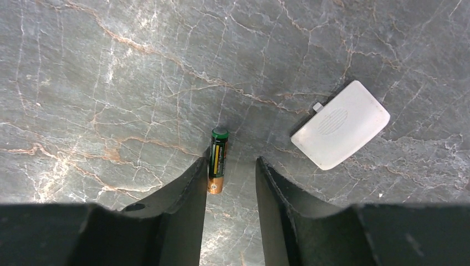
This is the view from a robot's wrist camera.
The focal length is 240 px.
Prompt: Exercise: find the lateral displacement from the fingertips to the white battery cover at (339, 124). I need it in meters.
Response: Close to 0.062 m right.

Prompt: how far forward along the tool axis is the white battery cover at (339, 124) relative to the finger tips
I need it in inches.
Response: About 0.3 in.

